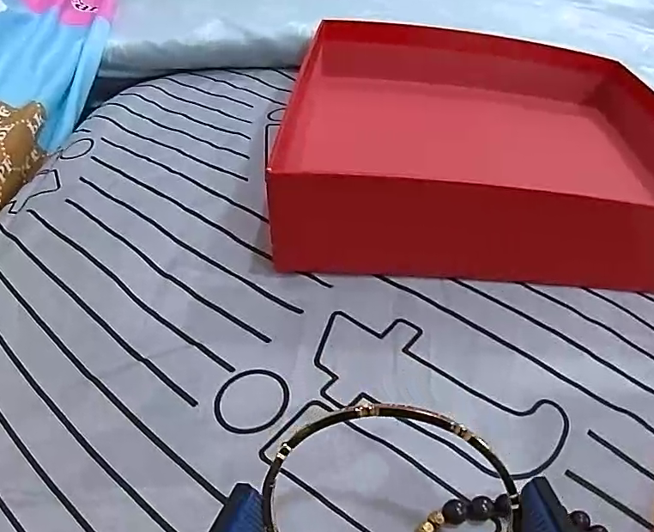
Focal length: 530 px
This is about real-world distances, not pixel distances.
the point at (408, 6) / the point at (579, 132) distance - 22.6cm
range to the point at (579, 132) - 34.7cm
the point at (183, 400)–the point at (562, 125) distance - 32.3cm
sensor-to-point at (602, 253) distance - 20.2cm
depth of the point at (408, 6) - 47.2cm
